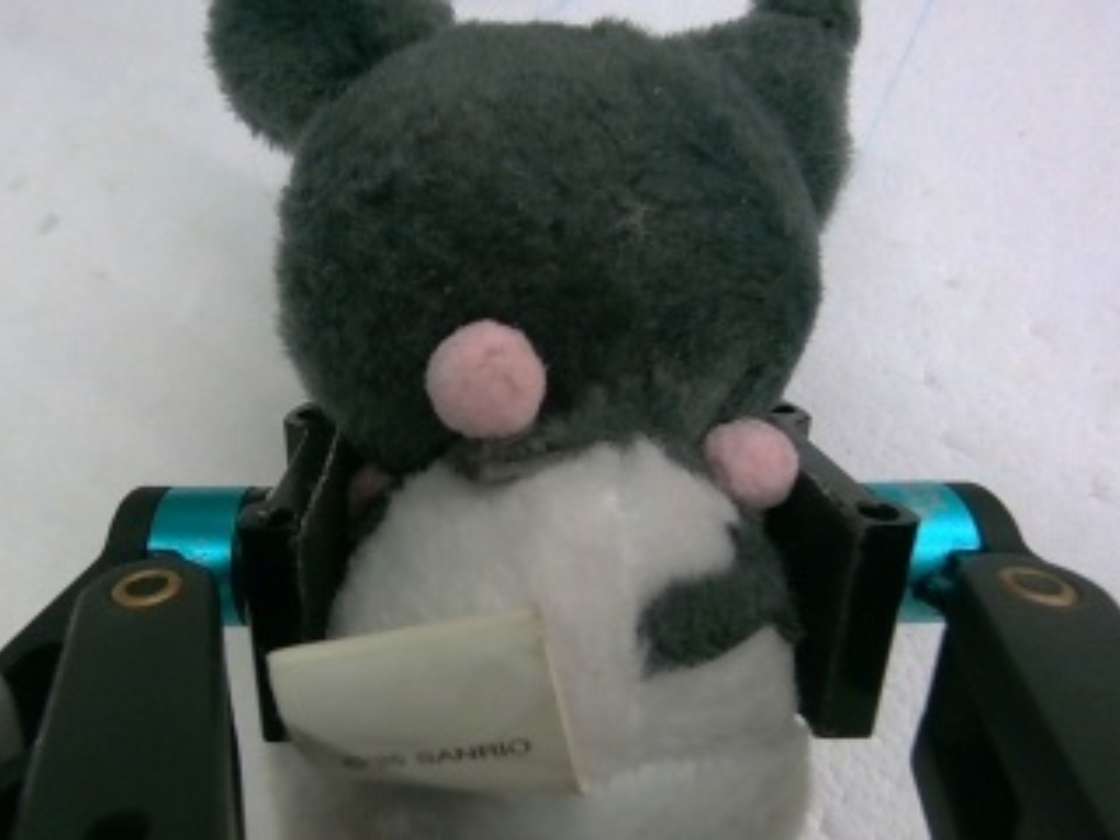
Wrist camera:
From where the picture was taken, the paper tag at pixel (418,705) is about 6.2 centimeters away.
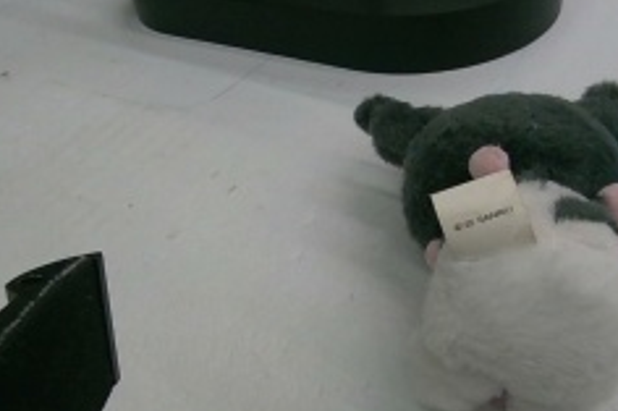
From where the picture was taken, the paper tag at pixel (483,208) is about 12.0 centimeters away.
